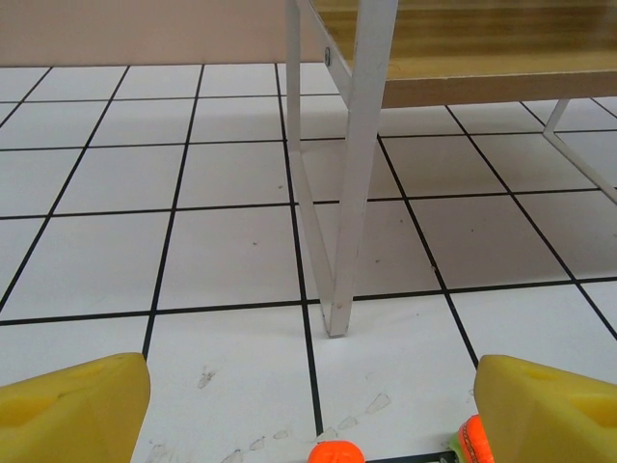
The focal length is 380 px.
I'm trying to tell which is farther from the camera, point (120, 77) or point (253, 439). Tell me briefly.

I'd go with point (120, 77).

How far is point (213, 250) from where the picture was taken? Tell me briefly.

The camera is 28.8 cm from point (213, 250).

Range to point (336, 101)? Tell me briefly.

Maybe 45.9 cm.

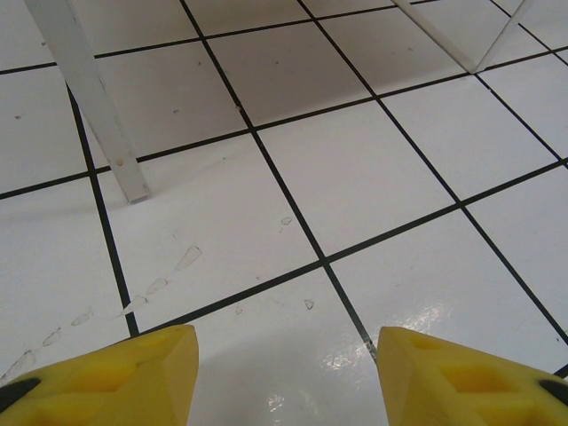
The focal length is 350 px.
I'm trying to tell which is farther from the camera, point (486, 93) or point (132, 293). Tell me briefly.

I'd go with point (486, 93).

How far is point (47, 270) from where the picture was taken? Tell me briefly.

The camera is 17.0 cm from point (47, 270).

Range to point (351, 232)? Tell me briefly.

Maybe 20.1 cm.

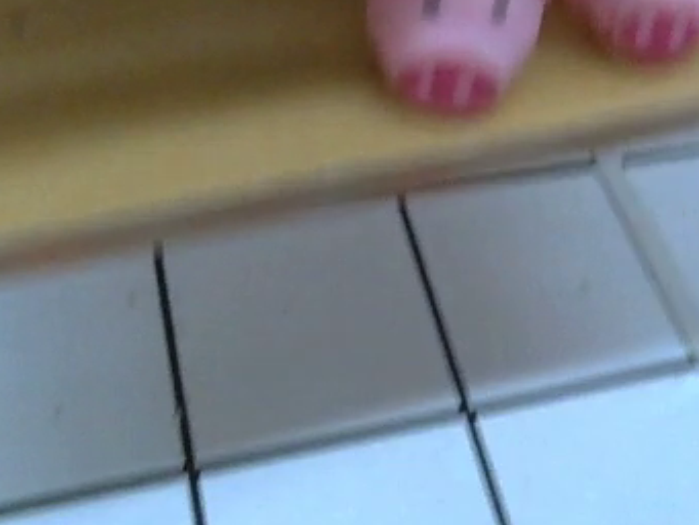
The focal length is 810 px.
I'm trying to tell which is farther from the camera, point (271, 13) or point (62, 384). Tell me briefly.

I'd go with point (62, 384).

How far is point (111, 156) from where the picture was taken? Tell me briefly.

The camera is 14.2 cm from point (111, 156).

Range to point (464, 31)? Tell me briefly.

Maybe 13.7 cm.

